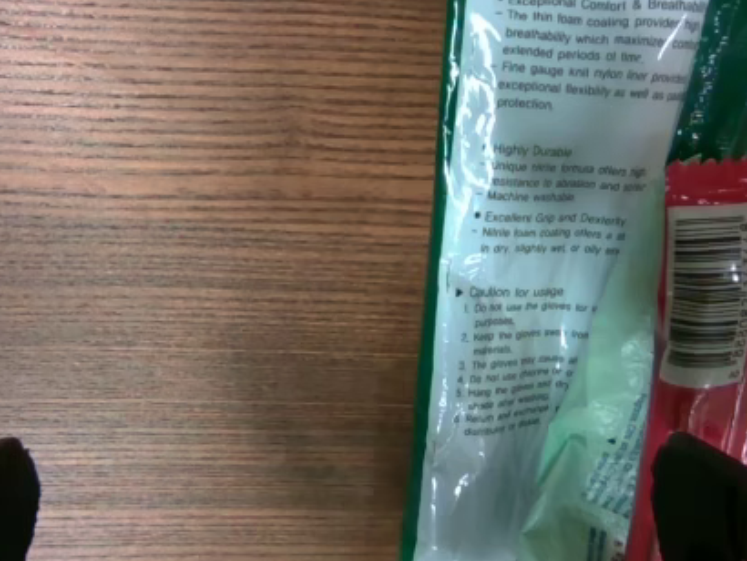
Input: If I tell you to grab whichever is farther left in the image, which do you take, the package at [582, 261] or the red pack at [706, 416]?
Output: The package
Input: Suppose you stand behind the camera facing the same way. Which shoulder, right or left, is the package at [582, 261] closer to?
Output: Right
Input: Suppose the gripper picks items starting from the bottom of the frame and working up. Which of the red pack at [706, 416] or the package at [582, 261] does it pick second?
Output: The package
